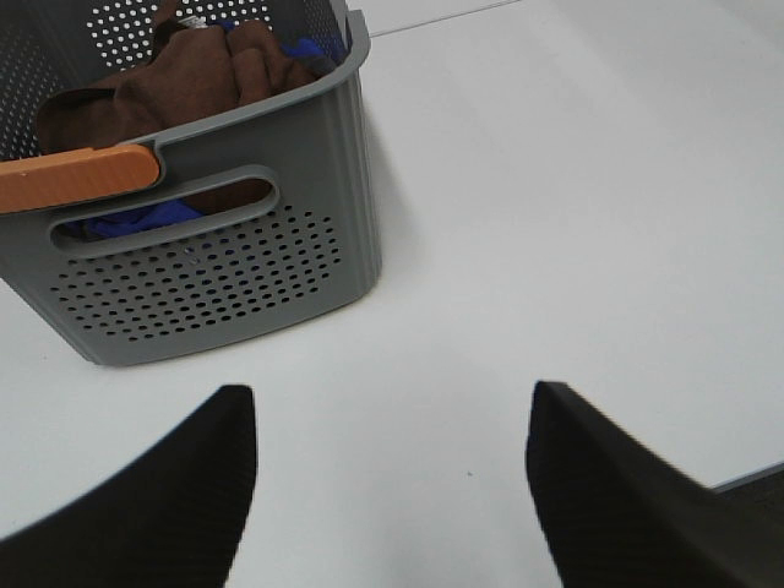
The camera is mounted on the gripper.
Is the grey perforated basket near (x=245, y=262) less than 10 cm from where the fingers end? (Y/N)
N

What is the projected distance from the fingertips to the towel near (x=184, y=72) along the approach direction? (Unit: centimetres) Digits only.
34.1

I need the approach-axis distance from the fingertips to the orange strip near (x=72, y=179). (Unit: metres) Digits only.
0.183

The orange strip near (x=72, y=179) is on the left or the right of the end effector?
left

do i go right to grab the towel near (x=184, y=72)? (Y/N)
N

